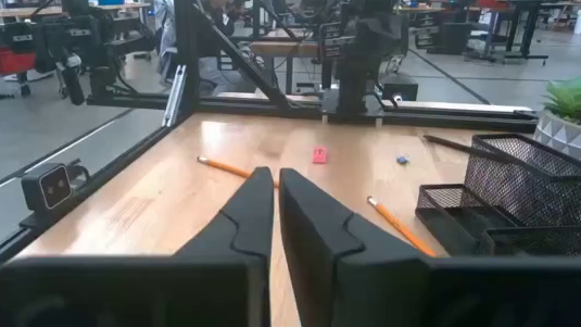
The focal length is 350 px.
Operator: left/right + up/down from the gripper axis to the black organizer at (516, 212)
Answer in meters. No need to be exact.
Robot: In the gripper's own frame, pointing the fingers straight at the black organizer at (516, 212) calls for a shift of 0.26 meters to the right and 0.14 meters down.
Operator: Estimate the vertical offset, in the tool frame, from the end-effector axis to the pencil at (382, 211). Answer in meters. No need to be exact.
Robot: In the gripper frame, the vertical correction needed to align with the pencil at (382, 211) is 0.18 meters down.
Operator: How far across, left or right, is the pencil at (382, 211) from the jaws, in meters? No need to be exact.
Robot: 0.16 meters to the right to line up with the pencil at (382, 211).
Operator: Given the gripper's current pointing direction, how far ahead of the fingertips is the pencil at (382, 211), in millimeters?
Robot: About 264 millimeters along the axis.
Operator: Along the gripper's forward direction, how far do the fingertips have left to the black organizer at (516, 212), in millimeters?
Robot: 203 millimeters ahead.
